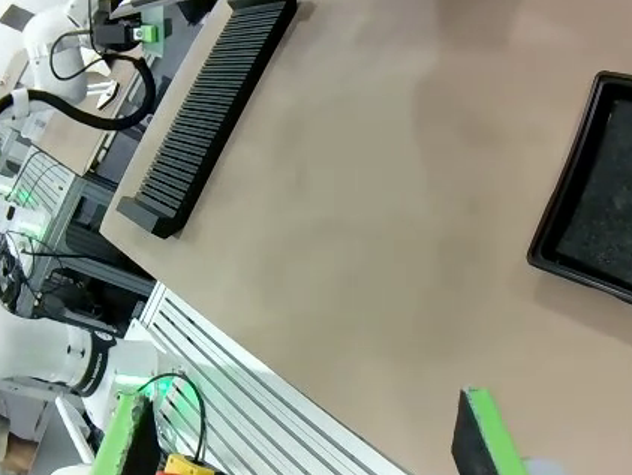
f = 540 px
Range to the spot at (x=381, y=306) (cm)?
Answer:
53.7 cm
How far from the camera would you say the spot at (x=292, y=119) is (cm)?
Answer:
75.5 cm
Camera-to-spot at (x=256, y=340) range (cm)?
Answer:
64.0 cm
